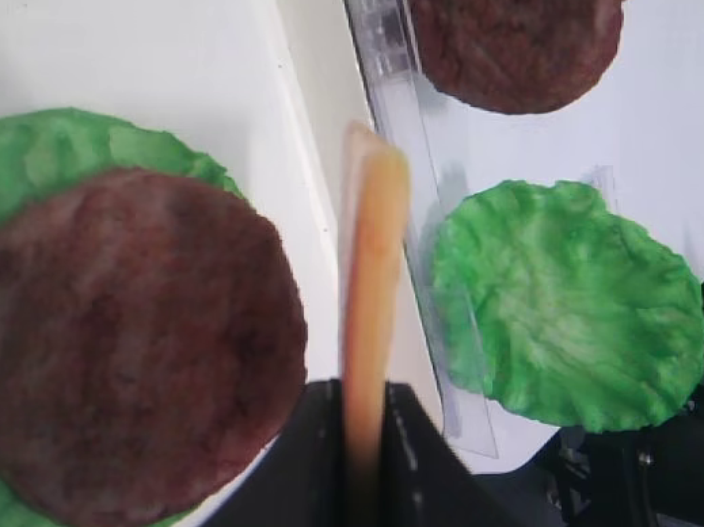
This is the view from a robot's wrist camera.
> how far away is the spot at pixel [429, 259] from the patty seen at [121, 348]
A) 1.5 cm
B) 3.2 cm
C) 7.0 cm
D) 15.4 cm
D
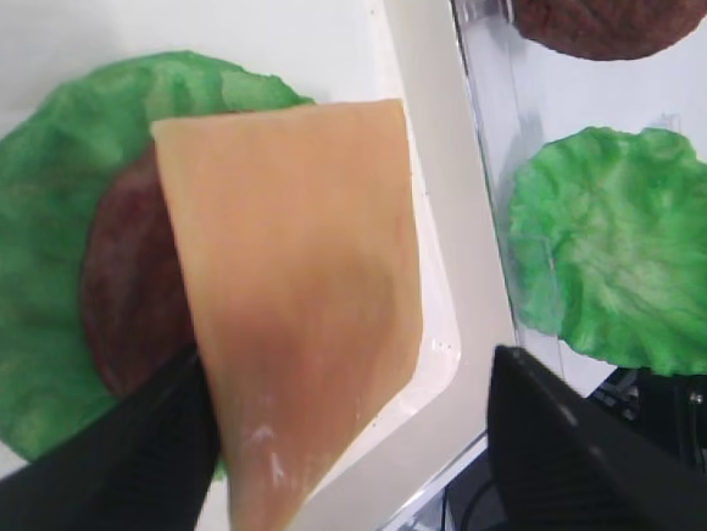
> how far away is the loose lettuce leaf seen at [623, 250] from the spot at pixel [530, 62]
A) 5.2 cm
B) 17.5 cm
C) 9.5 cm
C
